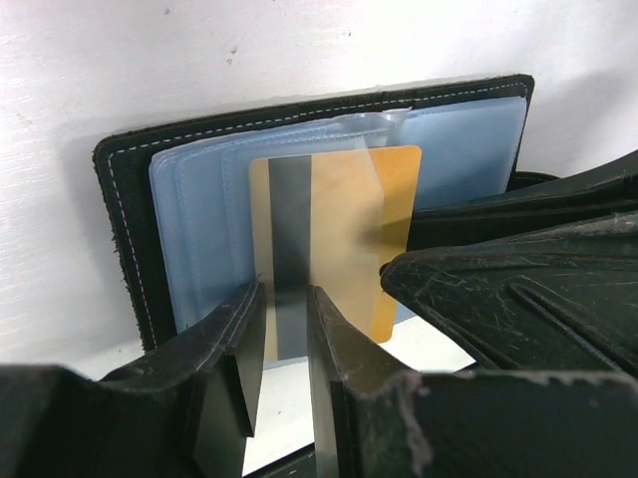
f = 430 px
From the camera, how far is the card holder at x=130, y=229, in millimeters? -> 117 millimeters
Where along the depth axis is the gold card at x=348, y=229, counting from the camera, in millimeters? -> 147 millimeters
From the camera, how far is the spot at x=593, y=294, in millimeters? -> 114 millimeters
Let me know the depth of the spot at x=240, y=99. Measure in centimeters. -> 12.2 centimeters
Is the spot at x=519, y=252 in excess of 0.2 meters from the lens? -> No
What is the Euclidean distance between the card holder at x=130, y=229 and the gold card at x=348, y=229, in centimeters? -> 6.9 centimeters
